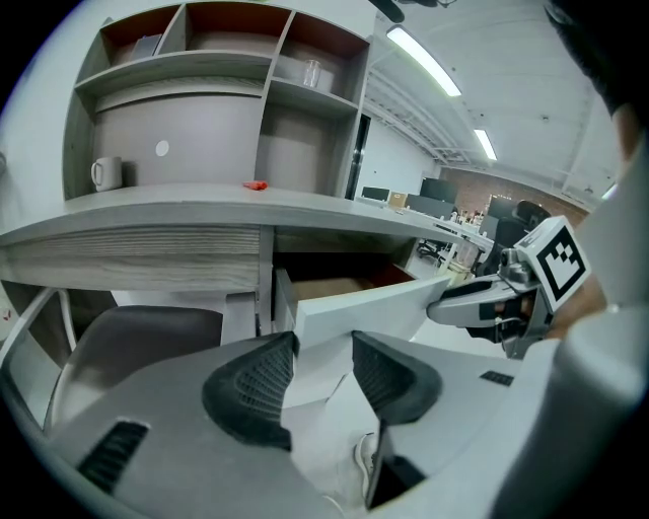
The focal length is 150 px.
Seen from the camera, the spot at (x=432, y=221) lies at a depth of 72.9 inches.
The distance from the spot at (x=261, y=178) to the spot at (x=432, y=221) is 89.1 inches.
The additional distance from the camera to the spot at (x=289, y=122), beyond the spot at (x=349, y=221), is 10.9 inches.
